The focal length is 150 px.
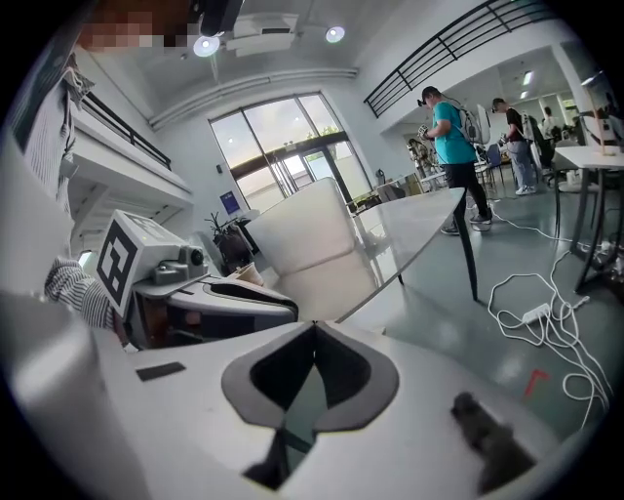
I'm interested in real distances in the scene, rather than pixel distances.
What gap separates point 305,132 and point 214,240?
3803mm

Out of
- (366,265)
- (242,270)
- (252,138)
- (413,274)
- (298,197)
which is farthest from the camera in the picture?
(252,138)

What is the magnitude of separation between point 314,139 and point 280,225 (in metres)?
4.325

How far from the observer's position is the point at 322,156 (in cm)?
380.3

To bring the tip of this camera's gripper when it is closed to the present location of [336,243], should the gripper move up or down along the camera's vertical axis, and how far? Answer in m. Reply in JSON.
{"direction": "up", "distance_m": 0.068}

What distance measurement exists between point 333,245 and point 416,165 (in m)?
5.937

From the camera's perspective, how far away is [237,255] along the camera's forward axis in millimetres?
2428

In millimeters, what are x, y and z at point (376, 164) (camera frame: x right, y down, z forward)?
(1875, -2590, 3964)

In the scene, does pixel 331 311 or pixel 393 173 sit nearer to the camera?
pixel 331 311

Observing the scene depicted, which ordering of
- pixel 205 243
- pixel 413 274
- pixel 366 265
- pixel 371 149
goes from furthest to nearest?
pixel 371 149
pixel 205 243
pixel 413 274
pixel 366 265

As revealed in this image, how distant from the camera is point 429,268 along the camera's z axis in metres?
1.222

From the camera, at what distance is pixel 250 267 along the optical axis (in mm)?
563

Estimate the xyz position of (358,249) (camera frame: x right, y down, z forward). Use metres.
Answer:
(0.135, 0.004, 0.458)

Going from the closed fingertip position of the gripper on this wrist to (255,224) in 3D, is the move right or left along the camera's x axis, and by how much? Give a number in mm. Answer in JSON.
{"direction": "left", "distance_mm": 209}

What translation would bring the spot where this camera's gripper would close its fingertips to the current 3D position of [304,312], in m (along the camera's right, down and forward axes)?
(-0.017, 0.077, 0.175)

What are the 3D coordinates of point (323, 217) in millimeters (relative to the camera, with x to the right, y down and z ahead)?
(21, -94, 434)

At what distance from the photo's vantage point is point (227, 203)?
291.9cm

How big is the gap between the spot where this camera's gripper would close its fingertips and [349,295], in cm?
18.2

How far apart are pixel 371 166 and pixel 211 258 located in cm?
482.3

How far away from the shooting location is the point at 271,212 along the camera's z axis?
45.8 centimetres

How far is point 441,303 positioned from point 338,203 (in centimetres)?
107.7

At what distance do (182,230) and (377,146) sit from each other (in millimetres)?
5902

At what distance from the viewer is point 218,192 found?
9.287 feet

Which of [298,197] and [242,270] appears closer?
[298,197]

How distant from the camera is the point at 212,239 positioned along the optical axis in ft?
9.398

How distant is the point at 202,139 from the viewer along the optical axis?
99.40 inches

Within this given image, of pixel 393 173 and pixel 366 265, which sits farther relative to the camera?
pixel 393 173
